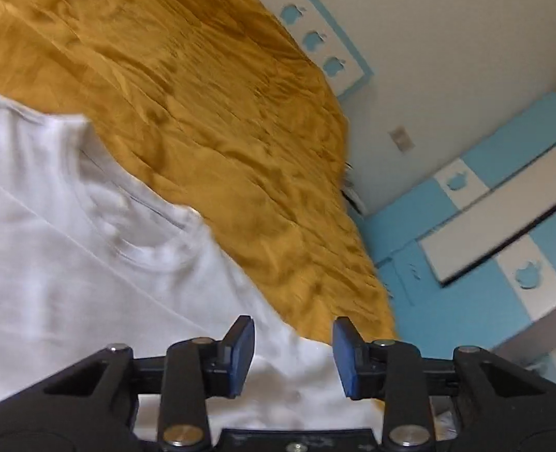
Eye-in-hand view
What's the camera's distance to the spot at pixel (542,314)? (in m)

Roughly 1.299 metres from the viewpoint.

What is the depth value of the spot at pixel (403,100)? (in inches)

Close to 75.2 inches.

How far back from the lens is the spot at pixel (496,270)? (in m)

1.554 metres.

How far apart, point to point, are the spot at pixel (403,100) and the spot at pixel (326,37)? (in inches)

Close to 22.0 inches.

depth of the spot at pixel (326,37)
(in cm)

About 165.2 centimetres from the camera.

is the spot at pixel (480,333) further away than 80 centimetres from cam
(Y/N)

Y

